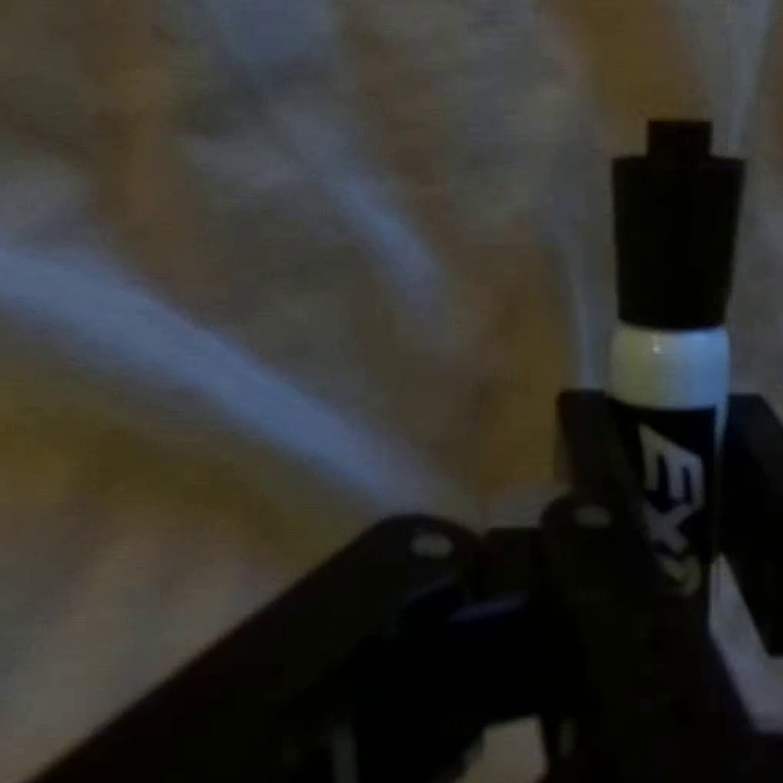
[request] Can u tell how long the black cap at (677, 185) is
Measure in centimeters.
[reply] It's about 2.7 centimeters long.
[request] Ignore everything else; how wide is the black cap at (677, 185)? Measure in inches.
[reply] 0.6 inches
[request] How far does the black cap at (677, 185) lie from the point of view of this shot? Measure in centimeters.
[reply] 14.4 centimeters or so.
